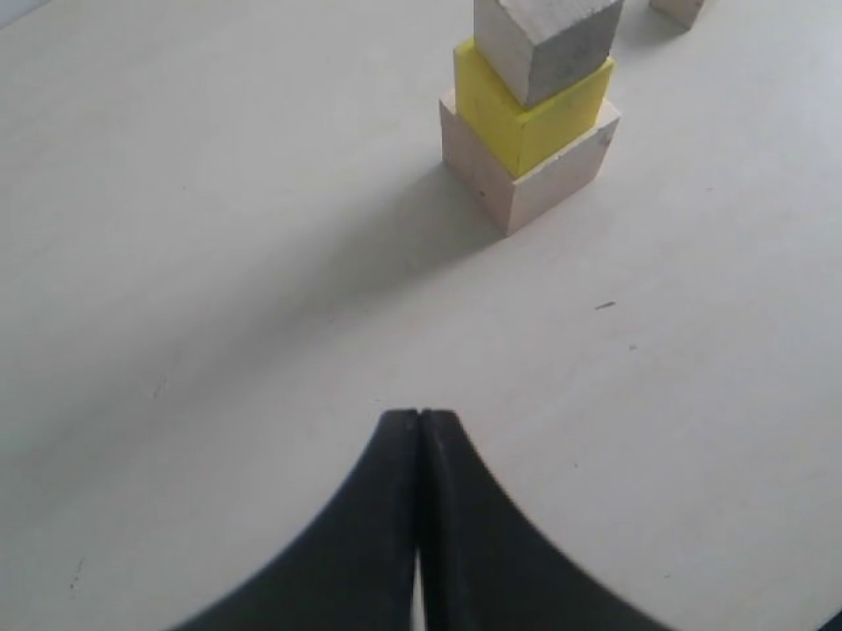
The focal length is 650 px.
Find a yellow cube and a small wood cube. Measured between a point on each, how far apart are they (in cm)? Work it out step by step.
Yellow cube: pixel (521, 137), depth ≈ 34.0 cm
Small wood cube: pixel (513, 203), depth ≈ 40.9 cm
Difference in the image plane ≈ 2.6 cm
Depth difference = 40.9 − 34.0 = 6.9 cm
Total distance = √(difference in the image plane² + depth difference²) = √(2.6² + 6.9²) = 7.4 cm
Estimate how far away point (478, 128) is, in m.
0.384
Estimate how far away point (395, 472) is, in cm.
9.2
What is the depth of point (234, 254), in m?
0.466
